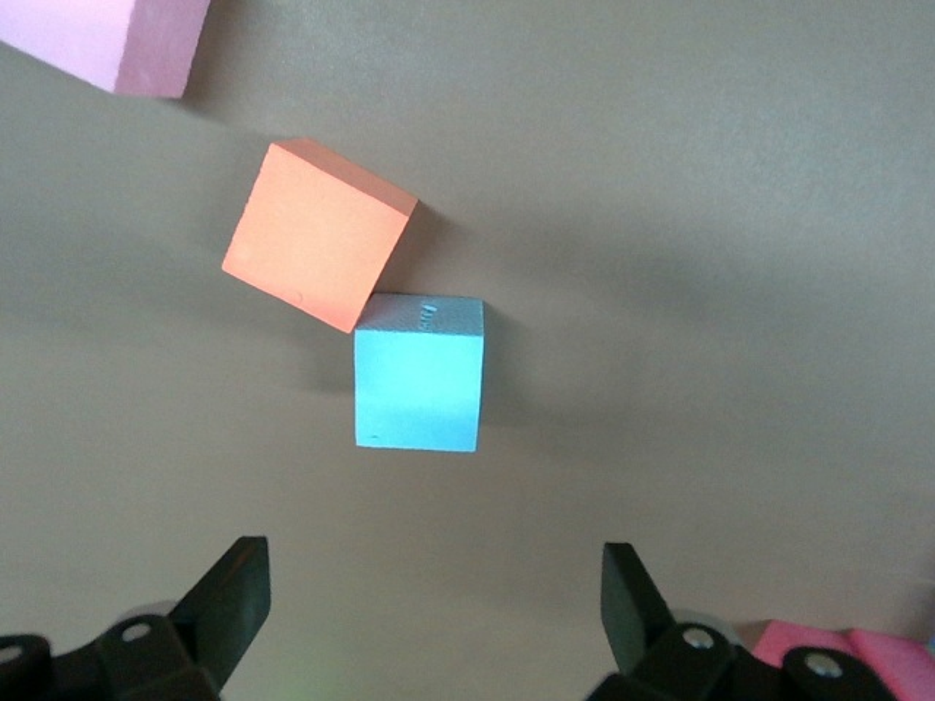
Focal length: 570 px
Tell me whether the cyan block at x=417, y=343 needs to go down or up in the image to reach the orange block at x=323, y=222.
up

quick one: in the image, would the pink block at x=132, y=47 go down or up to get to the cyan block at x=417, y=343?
down

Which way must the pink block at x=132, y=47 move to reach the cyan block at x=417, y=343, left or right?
right

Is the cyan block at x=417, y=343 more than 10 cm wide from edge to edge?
no

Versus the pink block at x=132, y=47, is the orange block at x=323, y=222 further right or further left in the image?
right

